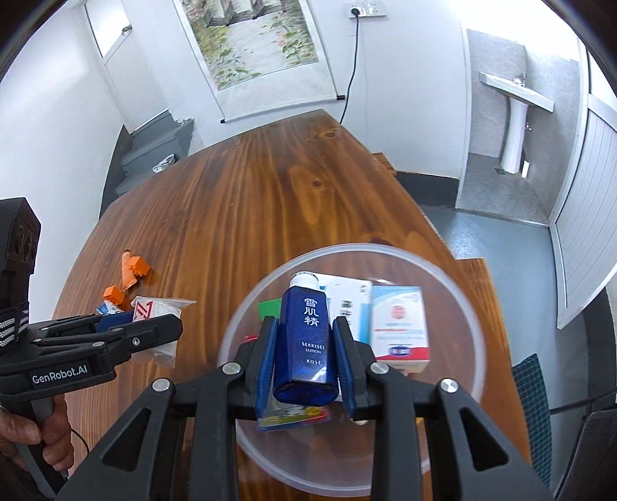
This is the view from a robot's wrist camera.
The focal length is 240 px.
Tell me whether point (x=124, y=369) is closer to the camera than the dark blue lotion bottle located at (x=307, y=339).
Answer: No
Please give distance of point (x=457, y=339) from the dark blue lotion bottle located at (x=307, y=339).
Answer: 14.6 centimeters
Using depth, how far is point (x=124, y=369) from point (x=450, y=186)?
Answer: 152.9 centimeters
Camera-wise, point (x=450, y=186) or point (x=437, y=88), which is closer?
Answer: Point (x=437, y=88)
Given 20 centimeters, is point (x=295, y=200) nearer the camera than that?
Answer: No
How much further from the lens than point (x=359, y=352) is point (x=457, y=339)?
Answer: 7.3 centimeters
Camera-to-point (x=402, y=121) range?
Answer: 94.8 centimeters
